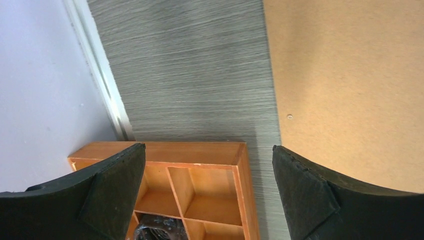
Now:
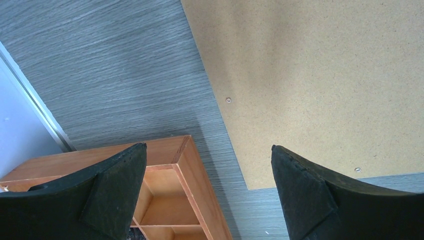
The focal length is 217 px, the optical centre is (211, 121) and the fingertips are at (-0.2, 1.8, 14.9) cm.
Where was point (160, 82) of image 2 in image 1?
[229, 92]
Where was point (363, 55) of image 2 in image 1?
out of view
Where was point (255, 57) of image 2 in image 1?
[323, 83]
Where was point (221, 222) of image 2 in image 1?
[256, 229]
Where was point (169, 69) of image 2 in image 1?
[240, 82]
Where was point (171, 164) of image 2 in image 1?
[231, 165]
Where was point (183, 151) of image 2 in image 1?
[241, 155]
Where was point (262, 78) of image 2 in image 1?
[325, 102]
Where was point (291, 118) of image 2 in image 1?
[345, 141]
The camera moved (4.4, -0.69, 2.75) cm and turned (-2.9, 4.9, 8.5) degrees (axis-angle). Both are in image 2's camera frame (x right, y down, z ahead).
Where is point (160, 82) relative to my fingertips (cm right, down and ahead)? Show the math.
Same point in image 1: (229, 92)
Lens distortion: small
With the camera's turn undone = (229, 92) rotated by (2.9, -4.9, -8.5) degrees = (205, 80)
Disparity in x = 205 − 160 = 45 px
Pixels from centre = 205 − 211 = -6 px
Depth = (focal length × move right − pixels from centre × move ahead) / disparity = (217 × 4.4 − (-6) × 2.75) / 45 = (954.8 − (-16.5)) / 45 = 971.3 / 45 = 21.6 cm
Right of the camera = (x − centre x) × depth / focal length = (160 − 211) × 21.6 / 217 = -5.1 cm
Down from the camera = (y − centre y) × depth / focal length = (82 − 121) × 21.6 / 217 = -3.9 cm
Offset = (right, down, depth) − fingertips = (-5.1, -3.9, 21.6) − (-0.2, 1.8, 14.9) = (-4.9, -5.7, 6.7) cm
Between the fingers? no
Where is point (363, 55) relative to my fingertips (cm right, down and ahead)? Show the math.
Same point in image 1: out of view, so can't triangulate
Depth by eye ≈ 16.8 cm
Right of the camera ≈ 11.9 cm
Down from the camera ≈ -5.2 cm
Offset = (right, down, depth) − fingertips = (11.9, -5.2, 16.8) − (-0.2, 1.8, 14.9) = (12.1, -7.0, 1.9) cm
Between the fingers? no
